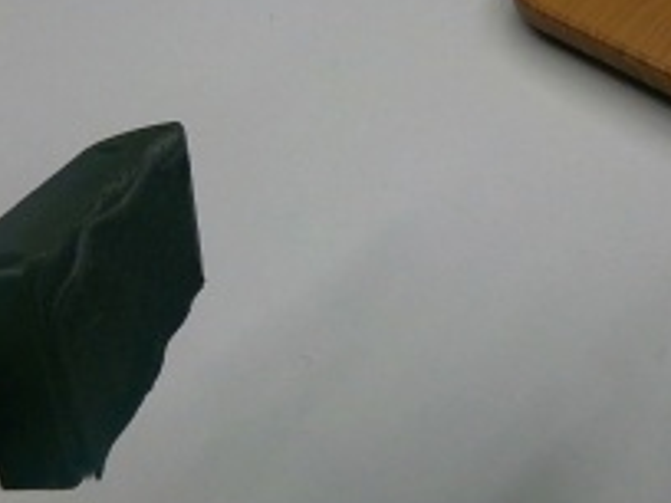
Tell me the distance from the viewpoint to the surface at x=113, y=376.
8.3 centimeters

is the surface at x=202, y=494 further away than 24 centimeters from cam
nope

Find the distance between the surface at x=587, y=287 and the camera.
16.0 centimeters

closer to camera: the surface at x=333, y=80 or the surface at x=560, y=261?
the surface at x=560, y=261

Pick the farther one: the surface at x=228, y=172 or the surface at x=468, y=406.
the surface at x=228, y=172

